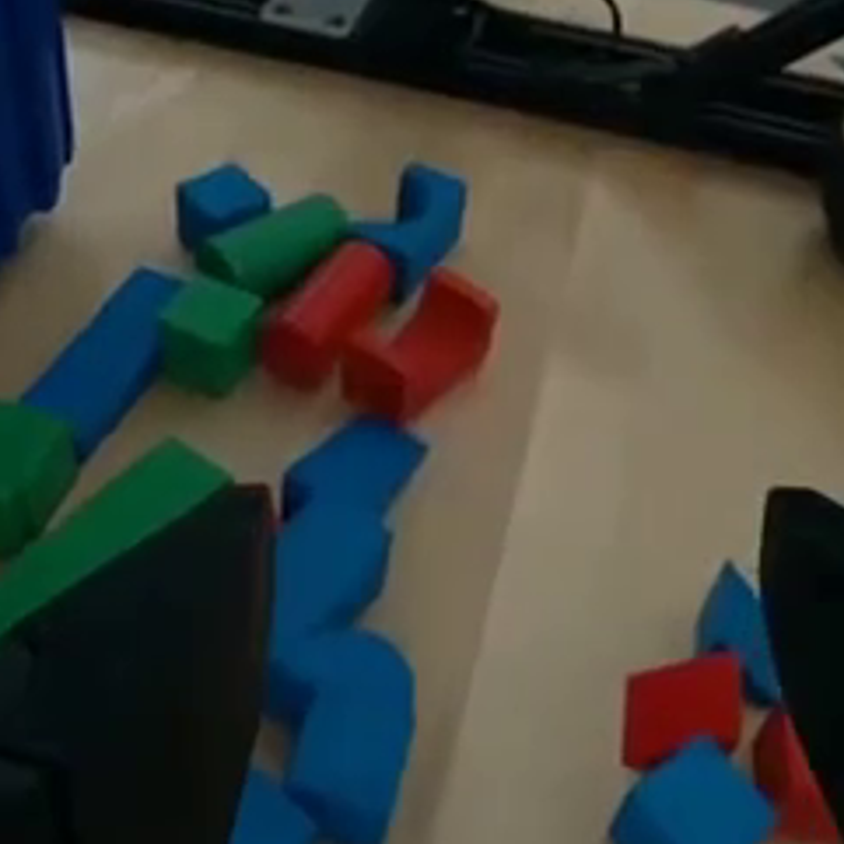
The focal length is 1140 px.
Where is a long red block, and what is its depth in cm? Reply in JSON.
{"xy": [334, 302], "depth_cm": 44.0}
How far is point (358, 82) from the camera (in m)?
0.61
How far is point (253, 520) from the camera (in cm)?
9.8
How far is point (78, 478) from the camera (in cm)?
39.7
